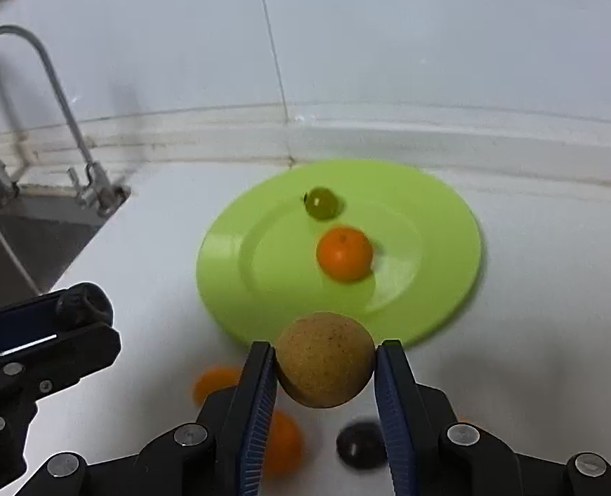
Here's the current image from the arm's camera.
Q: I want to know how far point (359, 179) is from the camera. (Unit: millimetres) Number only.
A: 386
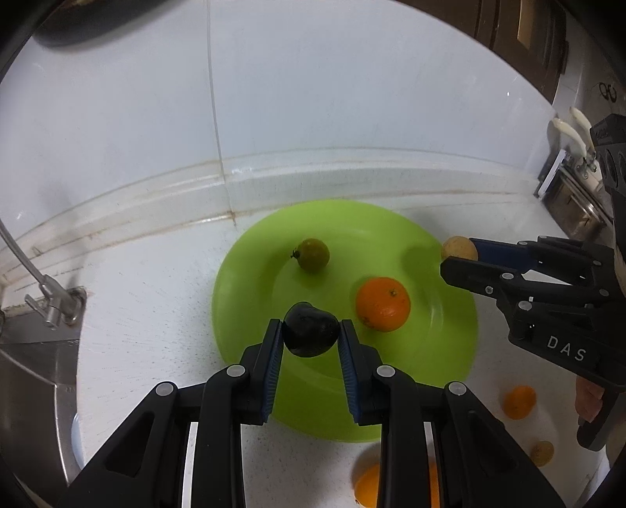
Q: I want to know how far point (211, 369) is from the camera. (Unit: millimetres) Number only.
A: 150
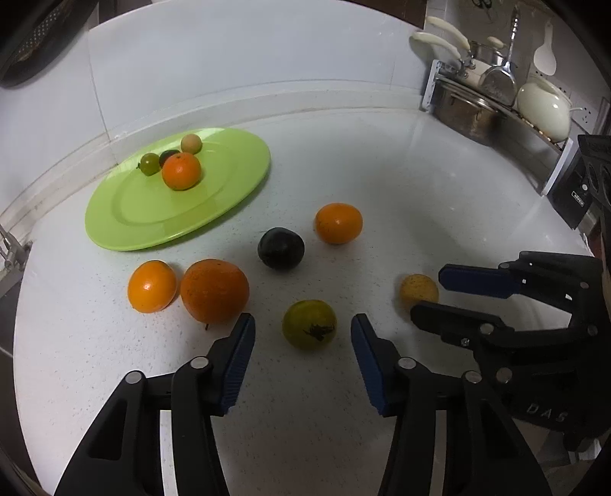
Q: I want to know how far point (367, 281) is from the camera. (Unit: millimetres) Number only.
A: 158
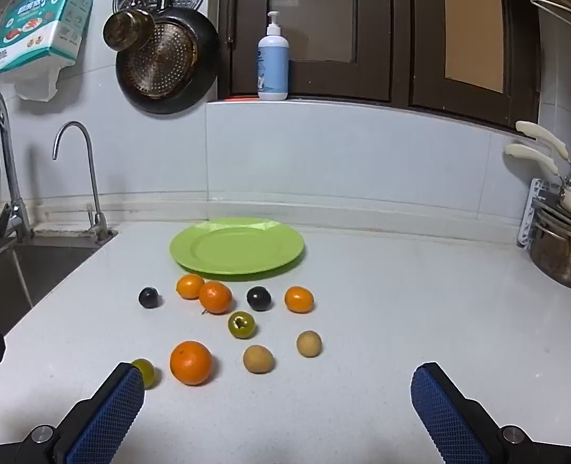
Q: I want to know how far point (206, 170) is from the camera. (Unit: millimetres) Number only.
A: 637
